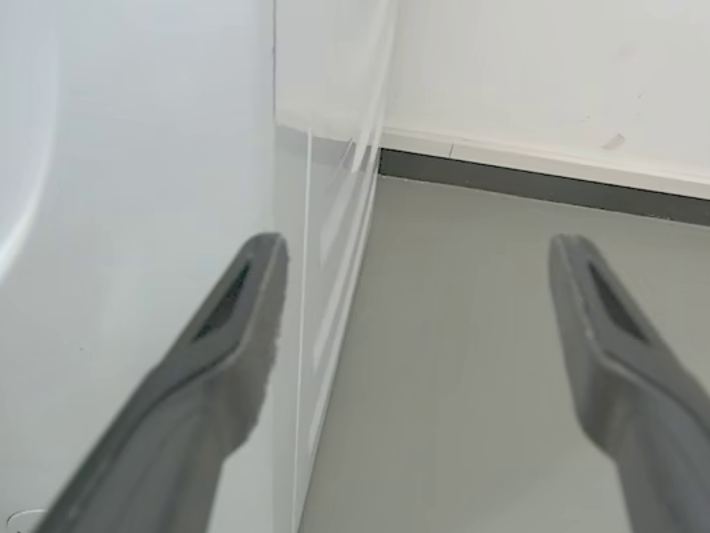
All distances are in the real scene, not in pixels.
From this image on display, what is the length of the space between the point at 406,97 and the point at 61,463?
62.8cm

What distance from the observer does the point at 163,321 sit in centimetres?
27.9

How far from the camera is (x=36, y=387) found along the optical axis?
0.33 meters

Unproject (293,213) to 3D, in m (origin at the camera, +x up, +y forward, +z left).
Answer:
(0.022, 0.274, 0.025)

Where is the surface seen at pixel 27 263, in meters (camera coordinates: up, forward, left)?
(0.002, 0.267, 0.128)

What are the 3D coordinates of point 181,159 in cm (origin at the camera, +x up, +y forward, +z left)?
(3.6, 22.1, 5.7)

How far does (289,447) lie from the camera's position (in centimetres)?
40.3

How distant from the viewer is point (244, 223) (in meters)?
0.24

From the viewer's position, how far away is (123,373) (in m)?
0.31

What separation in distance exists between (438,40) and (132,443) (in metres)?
0.79

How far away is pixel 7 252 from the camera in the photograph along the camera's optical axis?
0.878 ft

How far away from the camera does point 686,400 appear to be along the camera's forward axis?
0.08 meters

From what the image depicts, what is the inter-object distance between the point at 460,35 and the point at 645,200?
0.34 m

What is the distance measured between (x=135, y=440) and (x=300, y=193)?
21.3 cm

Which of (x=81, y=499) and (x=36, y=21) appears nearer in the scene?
(x=81, y=499)

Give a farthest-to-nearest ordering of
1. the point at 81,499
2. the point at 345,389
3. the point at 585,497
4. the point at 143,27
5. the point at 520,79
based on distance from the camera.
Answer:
the point at 520,79 → the point at 345,389 → the point at 585,497 → the point at 143,27 → the point at 81,499

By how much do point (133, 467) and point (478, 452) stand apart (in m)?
0.57

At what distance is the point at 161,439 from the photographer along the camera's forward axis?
0.08 meters

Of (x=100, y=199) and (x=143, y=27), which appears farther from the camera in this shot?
(x=100, y=199)

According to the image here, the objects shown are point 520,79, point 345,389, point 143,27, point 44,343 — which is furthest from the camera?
point 520,79

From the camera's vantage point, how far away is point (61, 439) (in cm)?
35.3

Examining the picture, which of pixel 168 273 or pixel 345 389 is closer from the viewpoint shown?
pixel 168 273

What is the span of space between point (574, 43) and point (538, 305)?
320 mm
